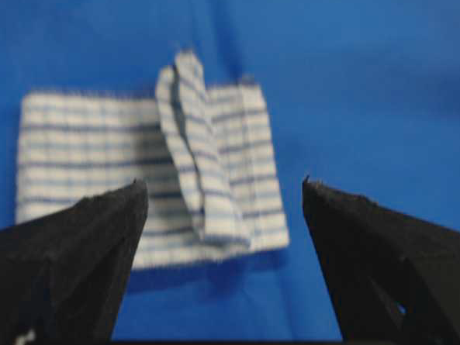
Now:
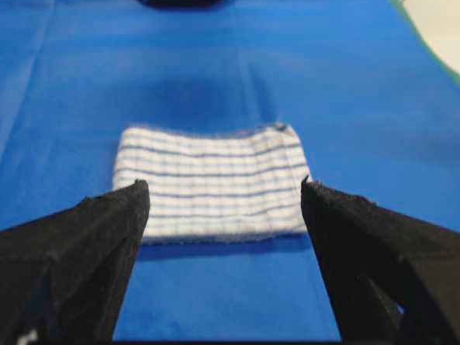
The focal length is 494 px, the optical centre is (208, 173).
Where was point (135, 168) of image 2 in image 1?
[45, 161]
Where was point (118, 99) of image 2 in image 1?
[19, 36]
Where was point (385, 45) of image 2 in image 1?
out of view
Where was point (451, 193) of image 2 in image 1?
out of view
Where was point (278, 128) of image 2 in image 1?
[240, 83]
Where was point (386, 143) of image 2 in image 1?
[381, 90]
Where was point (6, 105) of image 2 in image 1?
out of view
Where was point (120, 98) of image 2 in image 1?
[22, 33]
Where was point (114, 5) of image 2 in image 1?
out of view
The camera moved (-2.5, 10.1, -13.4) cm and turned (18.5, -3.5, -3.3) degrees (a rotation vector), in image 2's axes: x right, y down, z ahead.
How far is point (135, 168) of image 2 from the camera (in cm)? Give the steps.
Match in image 1: (45, 161)
Lens distortion: small
With the camera's turn undone = (45, 161) rotated by (-18.5, 3.5, 3.3) degrees = (68, 315)
Parallax in y = 315 - 168 = 147 px
Pixels from centre = 315 - 173 = 142 px
Depth = (focal length * move down - pixels from centre * move ahead) / parallax = (494 * 10.1 - 142 * (-13.4)) / 147 = (4989.4 - (-1902.8)) / 147 = 6892.2 / 147 = 46.9 cm
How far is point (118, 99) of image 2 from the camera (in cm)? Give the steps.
Match in image 1: (19, 36)
Lens distortion: small
With the camera's turn undone = (19, 36) rotated by (-18.5, 3.5, 3.3) degrees = (63, 191)
Parallax in y = 191 - 99 = 92 px
Pixels from centre = 191 - 173 = 18 px
Depth = (focal length * move down - pixels from centre * move ahead) / parallax = (494 * 10.1 - 18 * (-13.4)) / 92 = (4989.4 - (-241.2)) / 92 = 5230.6 / 92 = 56.9 cm
